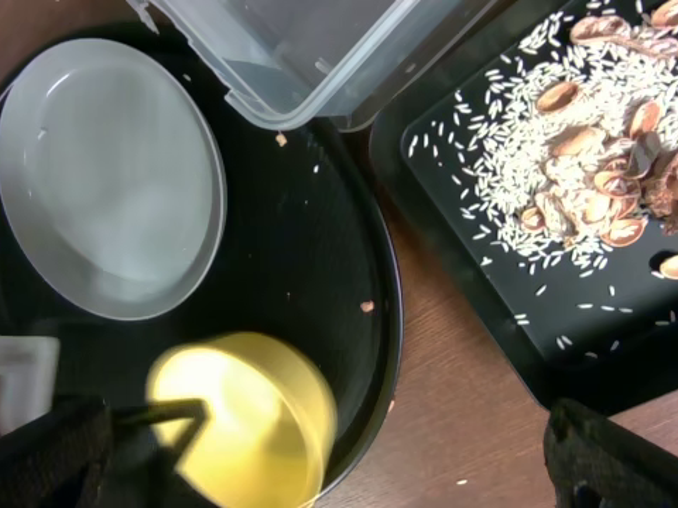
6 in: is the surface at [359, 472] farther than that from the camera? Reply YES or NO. YES
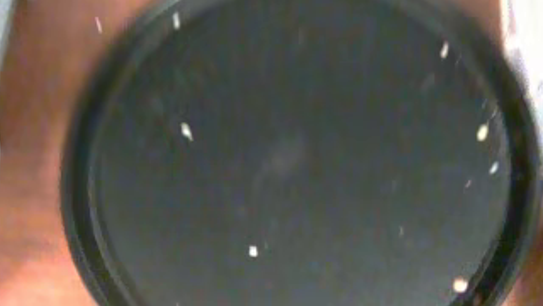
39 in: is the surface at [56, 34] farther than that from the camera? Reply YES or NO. NO
